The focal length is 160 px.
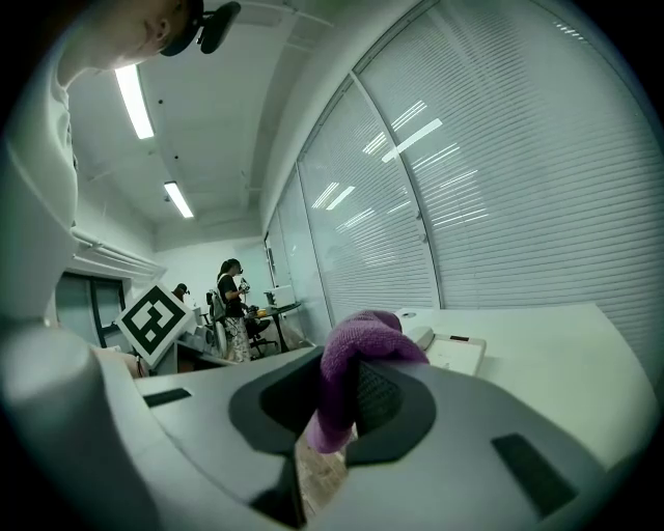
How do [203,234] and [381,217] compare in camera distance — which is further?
[203,234]

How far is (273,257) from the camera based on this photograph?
3.526 metres

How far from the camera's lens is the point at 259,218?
4279 millimetres

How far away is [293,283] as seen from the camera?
247.7 centimetres

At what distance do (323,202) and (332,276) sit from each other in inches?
25.60

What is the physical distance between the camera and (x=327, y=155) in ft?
3.628

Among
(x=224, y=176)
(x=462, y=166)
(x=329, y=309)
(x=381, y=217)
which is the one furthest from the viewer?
(x=224, y=176)

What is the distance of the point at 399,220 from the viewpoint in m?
0.722

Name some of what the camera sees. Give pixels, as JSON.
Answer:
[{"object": "purple cloth", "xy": [358, 338]}]

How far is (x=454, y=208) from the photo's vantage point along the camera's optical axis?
0.507 m

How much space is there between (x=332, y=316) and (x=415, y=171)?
4.467 ft

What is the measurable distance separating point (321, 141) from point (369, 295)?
1.339m

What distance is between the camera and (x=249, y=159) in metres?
2.342

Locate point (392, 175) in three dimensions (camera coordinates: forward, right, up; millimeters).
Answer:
(692, 287, 476)

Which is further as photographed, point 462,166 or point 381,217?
point 381,217

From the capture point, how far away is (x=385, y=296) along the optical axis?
89.9cm

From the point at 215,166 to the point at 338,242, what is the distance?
10.246ft

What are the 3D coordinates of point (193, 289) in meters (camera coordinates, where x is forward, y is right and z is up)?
(3.203, -3.633, -0.494)
